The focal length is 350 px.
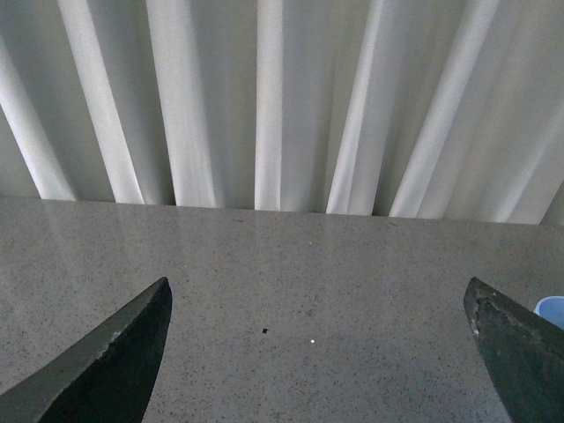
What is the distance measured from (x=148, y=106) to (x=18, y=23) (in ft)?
0.69

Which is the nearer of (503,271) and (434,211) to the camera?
(503,271)

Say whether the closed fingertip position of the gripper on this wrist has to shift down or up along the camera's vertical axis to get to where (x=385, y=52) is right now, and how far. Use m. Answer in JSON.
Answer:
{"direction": "up", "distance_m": 0.251}

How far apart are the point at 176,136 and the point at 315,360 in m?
0.42

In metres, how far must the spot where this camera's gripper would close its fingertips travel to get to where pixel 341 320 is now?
0.37

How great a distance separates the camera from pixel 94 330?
0.247 ft

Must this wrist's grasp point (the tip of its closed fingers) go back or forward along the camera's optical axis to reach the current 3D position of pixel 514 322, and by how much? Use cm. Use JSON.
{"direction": "back", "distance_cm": 2.1}

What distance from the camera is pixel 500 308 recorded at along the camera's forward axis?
0.09m

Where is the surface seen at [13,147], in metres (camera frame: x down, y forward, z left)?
(-0.128, 0.645, 0.496)

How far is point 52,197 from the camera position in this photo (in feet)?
2.27

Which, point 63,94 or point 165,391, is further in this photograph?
point 63,94

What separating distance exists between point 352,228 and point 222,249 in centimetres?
23.2

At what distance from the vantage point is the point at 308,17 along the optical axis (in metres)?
0.49

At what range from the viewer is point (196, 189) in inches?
25.88

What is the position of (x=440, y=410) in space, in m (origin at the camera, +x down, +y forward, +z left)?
(0.195, 0.352, -0.160)

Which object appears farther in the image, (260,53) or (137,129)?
(137,129)

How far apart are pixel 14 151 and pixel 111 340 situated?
75.4cm

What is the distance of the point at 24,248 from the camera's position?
0.56 m

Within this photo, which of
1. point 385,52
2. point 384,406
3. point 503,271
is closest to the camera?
point 384,406

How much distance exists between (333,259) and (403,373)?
20.2 centimetres

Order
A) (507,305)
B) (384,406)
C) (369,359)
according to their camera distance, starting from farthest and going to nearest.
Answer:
(369,359) → (384,406) → (507,305)

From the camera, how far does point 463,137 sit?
567 millimetres

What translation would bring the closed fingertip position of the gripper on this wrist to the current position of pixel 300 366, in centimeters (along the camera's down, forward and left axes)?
(14.5, 28.9, -1.3)

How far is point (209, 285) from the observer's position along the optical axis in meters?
0.49

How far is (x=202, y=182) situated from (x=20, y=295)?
1.048ft

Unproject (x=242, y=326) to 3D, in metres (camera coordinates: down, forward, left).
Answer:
(0.136, 0.435, 0.048)

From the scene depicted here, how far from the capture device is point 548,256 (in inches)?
22.44
